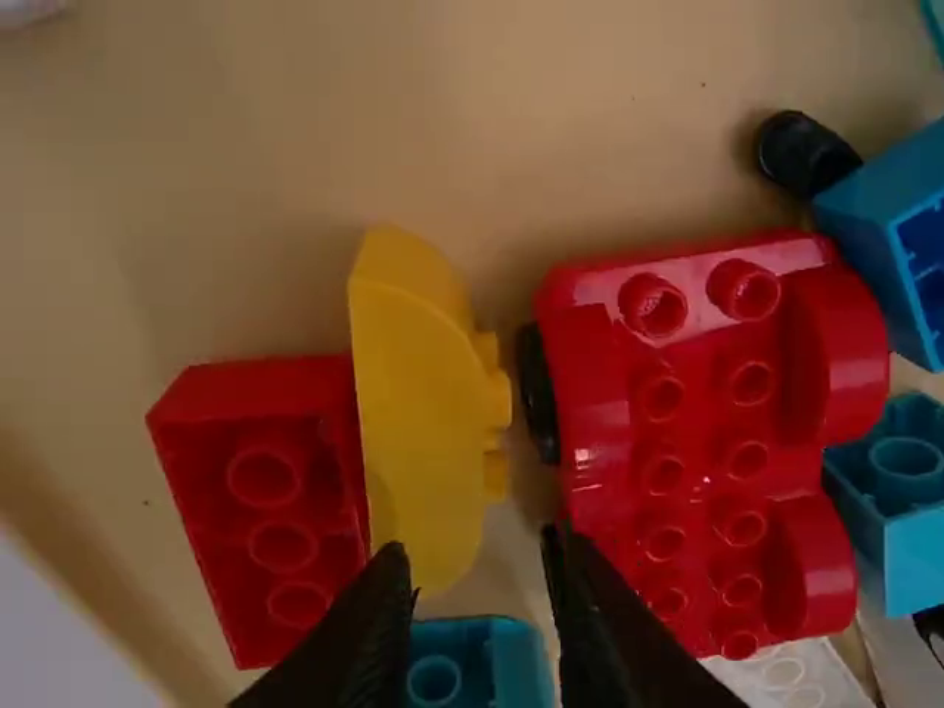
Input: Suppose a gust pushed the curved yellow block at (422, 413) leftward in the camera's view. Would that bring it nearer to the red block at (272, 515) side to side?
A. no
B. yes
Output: B
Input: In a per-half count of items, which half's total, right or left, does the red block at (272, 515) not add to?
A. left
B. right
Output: B
